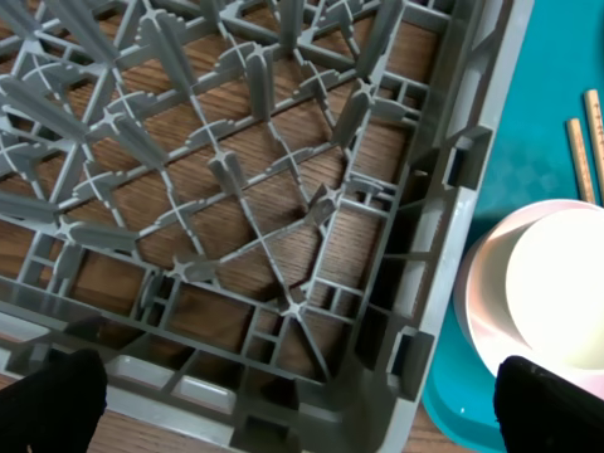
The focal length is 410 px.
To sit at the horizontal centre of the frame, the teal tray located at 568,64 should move left.
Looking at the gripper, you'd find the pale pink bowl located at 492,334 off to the right in this shot.
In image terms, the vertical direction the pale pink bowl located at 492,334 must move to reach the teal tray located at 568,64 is up.
